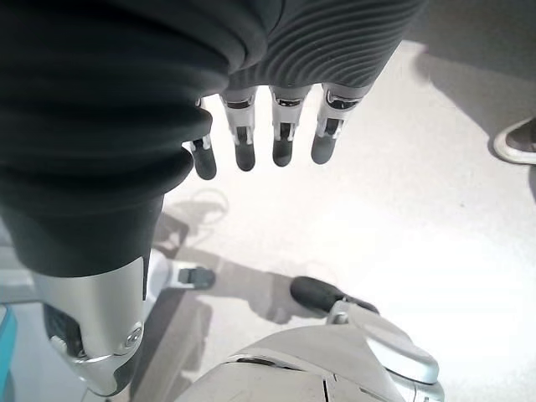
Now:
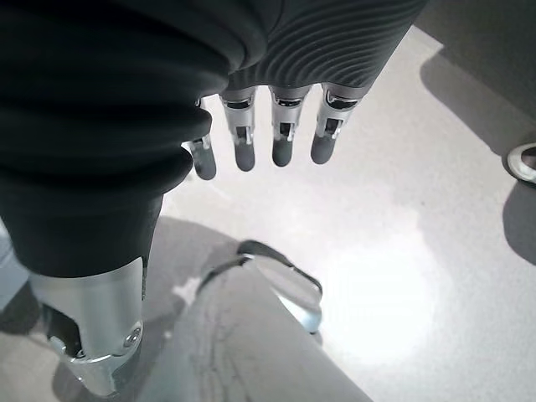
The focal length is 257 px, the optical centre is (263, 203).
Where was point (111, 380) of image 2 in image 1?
on the gripper
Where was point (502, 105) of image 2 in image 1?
[517, 86]
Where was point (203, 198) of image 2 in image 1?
[249, 246]
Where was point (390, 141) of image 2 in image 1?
[409, 152]
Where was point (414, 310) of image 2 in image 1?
[483, 316]
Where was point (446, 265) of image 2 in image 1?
[506, 263]
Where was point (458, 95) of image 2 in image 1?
[467, 90]
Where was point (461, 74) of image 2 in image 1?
[465, 70]
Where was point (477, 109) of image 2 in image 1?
[492, 98]
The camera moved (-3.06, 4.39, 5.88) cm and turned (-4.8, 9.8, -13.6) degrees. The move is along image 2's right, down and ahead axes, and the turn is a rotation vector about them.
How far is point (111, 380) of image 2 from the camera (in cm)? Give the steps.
Same point in image 1: it moves with the camera, so can't triangulate
Depth by eye ≈ 8.8 cm
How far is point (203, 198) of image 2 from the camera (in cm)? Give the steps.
Same point in image 1: (249, 246)
Lens distortion: small
With the camera's turn undone = (249, 246) rotated by (4.8, -9.8, 13.6) degrees = (197, 215)
Shift in y = 215 - 198 = 17 px
Pixels from centre = 215 - 203 = 12 px
Depth = (focal length · move down - pixels from centre · move ahead) / shift = (257 · 4.39 - 12 · 5.88) / 17 = (1128.23 - 70.56) / 17 = 1057.67 / 17 = 62.2 cm
